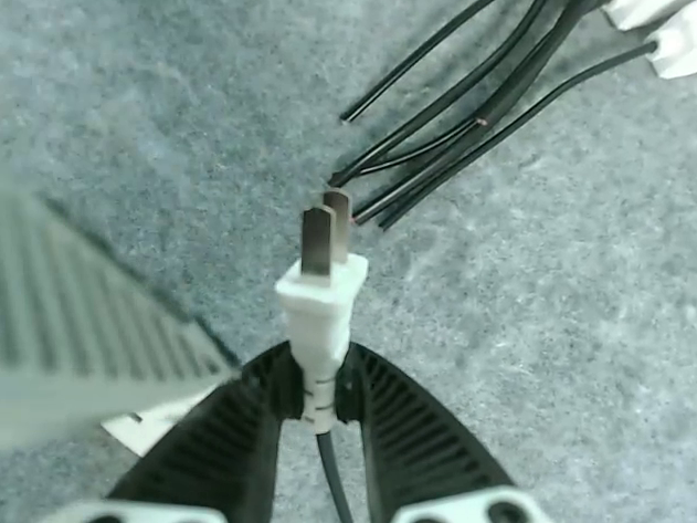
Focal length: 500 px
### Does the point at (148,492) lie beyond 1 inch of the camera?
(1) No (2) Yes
2

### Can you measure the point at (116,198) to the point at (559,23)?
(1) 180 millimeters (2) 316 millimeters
1

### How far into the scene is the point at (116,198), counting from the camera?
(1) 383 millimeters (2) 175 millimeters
2

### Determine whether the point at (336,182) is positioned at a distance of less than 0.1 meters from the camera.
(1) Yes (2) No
2

